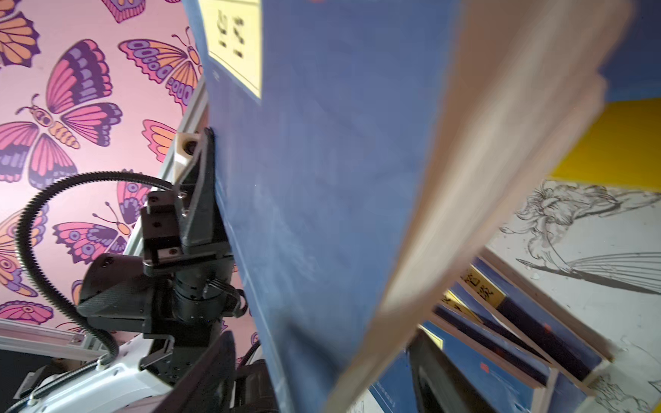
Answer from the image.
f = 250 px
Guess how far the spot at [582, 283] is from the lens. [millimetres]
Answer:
244
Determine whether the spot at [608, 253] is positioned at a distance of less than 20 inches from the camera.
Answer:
yes
